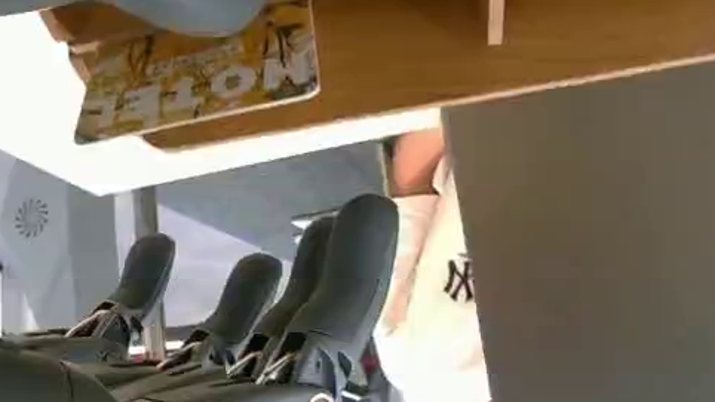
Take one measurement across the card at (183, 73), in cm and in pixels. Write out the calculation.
Real size: about 5.4 cm
Opposite edges: (84, 95), (316, 46)
Size in the image = sqrt((316 - 84)^2 + (95 - 46)^2) = 237 px
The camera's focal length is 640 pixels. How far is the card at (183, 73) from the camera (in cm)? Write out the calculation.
Distance = focal length * real size / size in the image = 640 * 5.4 / 237 = 14.6 cm
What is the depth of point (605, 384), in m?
0.25
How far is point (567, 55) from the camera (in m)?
0.15
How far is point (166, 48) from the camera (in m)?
0.15
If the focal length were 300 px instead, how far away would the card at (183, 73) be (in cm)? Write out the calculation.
Distance = focal length * real size / size in the image = 300 * 5.4 / 237 = 6.8 cm
